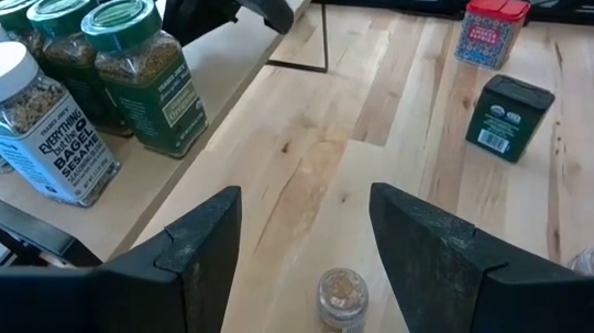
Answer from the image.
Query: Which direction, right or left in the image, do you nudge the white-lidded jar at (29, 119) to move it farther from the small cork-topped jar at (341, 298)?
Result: left
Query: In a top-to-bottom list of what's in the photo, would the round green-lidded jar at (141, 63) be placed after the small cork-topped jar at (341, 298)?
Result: no
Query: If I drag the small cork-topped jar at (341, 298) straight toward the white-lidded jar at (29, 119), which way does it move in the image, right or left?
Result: left
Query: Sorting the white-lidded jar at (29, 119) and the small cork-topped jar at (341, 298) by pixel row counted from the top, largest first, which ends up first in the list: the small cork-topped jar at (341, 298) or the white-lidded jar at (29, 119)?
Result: the small cork-topped jar
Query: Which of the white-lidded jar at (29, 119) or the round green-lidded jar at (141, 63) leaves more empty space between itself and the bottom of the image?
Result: the round green-lidded jar
